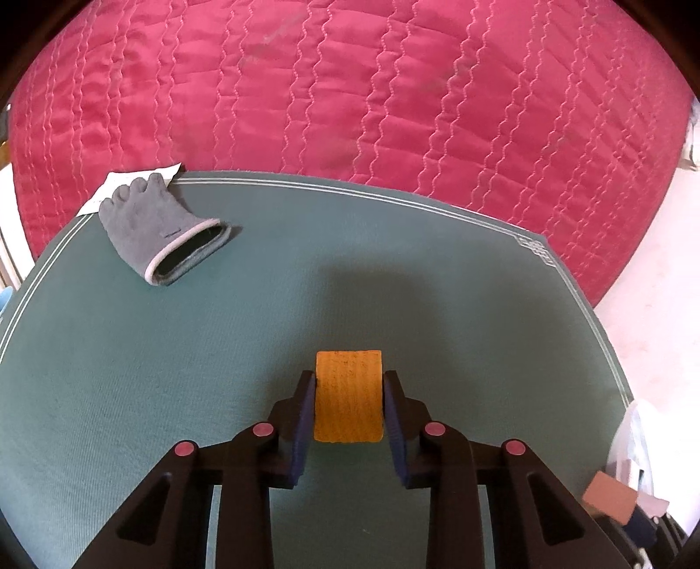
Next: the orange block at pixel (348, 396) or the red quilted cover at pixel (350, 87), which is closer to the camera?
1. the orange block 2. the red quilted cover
1
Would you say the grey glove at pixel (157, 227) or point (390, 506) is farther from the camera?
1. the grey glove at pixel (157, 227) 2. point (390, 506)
1
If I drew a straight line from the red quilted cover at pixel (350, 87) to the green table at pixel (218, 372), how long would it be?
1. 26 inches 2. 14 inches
2
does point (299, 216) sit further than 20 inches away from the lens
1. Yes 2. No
2
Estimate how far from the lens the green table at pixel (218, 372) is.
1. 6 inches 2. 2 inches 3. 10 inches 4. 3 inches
1
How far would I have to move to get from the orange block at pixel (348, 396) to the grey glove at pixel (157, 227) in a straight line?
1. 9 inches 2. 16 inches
1
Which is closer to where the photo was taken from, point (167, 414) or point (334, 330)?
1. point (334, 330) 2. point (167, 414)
2
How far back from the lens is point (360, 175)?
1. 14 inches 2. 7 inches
1
